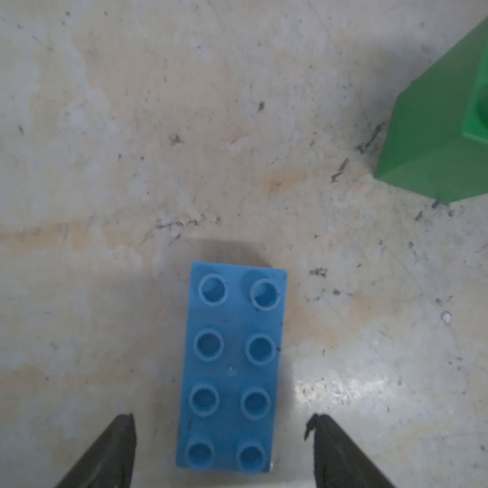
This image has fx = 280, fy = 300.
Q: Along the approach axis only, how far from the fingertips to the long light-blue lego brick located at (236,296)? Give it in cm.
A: approximately 1.1 cm
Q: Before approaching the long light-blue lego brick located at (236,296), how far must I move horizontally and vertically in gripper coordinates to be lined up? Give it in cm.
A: right by 0.7 cm, then up by 4.1 cm
